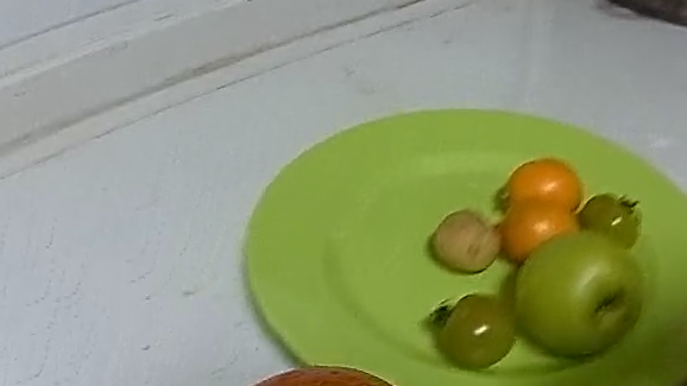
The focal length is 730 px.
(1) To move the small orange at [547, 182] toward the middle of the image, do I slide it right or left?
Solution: left
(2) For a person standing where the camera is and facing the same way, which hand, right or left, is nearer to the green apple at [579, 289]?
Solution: right
